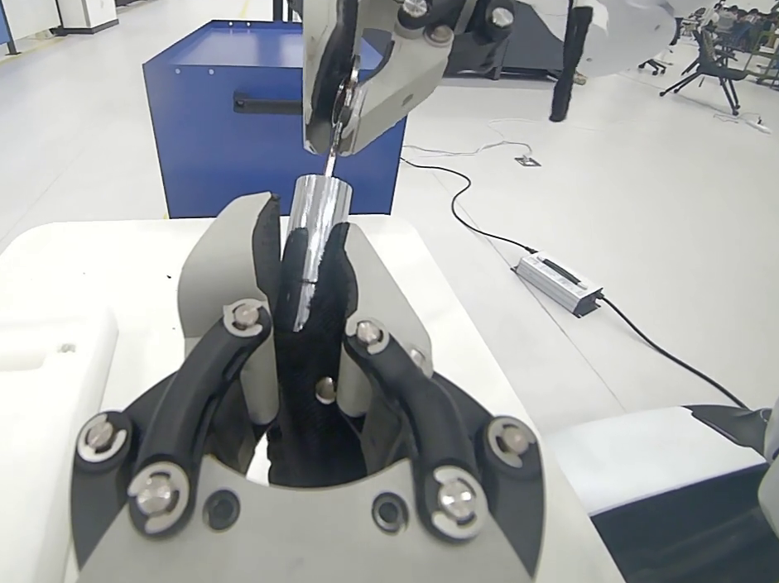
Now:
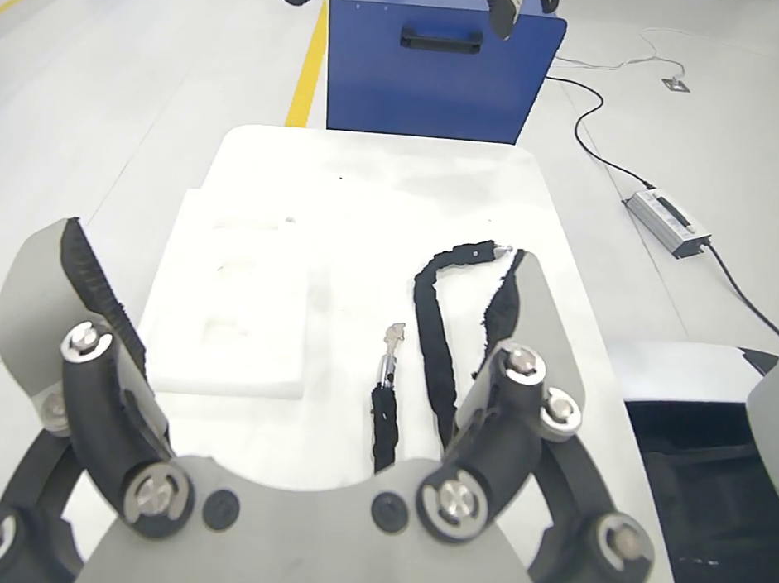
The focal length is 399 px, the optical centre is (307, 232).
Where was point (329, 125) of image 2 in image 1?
[172, 216]
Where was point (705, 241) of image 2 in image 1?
[599, 294]
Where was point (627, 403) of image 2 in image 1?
[594, 517]
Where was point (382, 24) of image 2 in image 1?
[211, 89]
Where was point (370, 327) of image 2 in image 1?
hidden
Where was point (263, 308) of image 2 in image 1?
out of view
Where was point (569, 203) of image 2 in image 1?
[464, 278]
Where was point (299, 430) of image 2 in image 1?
out of view
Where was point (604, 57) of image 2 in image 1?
[463, 146]
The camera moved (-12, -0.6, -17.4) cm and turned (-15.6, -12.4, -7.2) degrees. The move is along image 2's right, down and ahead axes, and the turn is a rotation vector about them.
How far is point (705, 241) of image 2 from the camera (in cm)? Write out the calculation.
Same point in image 1: (599, 294)
Lens distortion: too large to triangulate
Estimated depth ~ 129.9 cm
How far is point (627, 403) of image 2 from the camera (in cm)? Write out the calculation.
Same point in image 1: (594, 517)
Lens distortion: too large to triangulate
Estimated depth ~ 68.0 cm
